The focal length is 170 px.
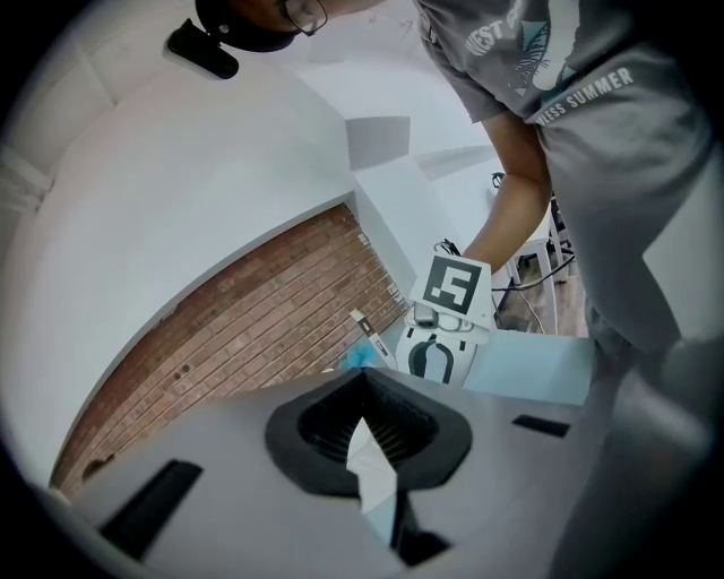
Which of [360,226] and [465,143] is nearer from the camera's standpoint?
[360,226]

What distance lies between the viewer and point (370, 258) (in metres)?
0.904

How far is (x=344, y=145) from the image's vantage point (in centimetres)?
57.9

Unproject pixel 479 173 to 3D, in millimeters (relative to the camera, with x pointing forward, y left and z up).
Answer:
(1483, -1294, 1294)

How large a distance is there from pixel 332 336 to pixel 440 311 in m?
0.688

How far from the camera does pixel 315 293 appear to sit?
2.543 feet

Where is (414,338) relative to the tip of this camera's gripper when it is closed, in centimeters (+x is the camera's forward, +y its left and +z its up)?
(10.9, -6.0, -1.4)

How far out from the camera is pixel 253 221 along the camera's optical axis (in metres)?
0.557

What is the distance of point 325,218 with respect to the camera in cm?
81.3

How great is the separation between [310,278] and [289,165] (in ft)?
1.701

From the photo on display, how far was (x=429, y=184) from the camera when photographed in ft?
2.764

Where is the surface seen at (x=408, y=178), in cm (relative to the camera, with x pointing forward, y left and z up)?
(78.6, -23.6, 57.9)

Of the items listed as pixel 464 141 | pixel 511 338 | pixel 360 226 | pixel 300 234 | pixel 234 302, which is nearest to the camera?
pixel 511 338

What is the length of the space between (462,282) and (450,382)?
0.122m

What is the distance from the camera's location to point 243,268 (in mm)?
653

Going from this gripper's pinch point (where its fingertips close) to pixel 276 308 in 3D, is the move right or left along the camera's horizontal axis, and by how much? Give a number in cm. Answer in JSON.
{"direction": "left", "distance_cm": 39.1}

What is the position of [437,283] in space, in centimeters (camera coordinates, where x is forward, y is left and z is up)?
(18.0, -8.1, 0.6)

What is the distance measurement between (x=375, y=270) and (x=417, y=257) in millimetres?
243

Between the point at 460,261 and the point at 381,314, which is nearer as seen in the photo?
the point at 460,261

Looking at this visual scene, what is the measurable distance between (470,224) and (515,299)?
93.8 cm

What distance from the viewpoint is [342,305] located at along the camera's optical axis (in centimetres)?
82.4

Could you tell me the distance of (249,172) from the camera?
544 millimetres

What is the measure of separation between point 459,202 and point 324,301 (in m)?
1.379

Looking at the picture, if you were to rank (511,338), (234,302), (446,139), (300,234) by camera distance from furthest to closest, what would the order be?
(446,139)
(300,234)
(234,302)
(511,338)

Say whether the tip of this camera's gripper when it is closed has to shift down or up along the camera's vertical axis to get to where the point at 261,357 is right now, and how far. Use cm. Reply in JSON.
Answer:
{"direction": "down", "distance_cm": 25.3}

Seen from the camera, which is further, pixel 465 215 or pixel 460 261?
pixel 465 215

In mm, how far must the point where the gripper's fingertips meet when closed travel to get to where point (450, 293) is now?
116
